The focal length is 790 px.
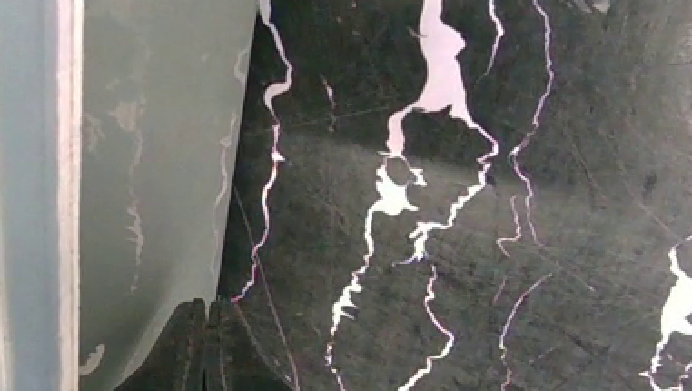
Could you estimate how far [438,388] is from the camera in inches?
8.40

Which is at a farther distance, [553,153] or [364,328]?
[364,328]

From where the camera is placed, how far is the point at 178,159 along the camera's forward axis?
17.5 centimetres

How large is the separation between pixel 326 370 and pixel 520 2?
0.377ft

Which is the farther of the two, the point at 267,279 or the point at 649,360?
the point at 267,279

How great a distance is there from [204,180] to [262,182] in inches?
0.65

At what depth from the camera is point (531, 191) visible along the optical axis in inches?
6.98

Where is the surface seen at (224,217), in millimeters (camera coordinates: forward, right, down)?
(202, -32, 6)

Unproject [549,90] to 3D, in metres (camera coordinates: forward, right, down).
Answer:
(0.165, 0.039, -0.021)

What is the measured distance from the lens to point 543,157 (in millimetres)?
172

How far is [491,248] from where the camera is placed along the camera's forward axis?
0.614ft

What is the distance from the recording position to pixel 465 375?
20.9cm

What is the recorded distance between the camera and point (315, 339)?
0.218 meters

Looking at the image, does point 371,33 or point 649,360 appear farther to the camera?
point 649,360

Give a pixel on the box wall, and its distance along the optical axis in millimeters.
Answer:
(171,44), 160 millimeters

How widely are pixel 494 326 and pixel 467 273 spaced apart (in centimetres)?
1.6

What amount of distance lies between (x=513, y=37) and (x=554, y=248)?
0.161ft

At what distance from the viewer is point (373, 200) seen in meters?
0.190
